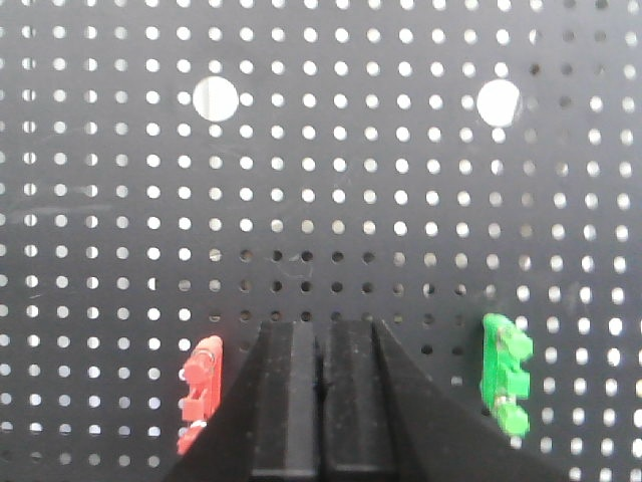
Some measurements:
distance camera to the surface at (217, 63) (inches) = 10.3
the surface at (379, 357) range from camera (inches) = 3.8
range to the surface at (72, 108) (inches) = 10.3
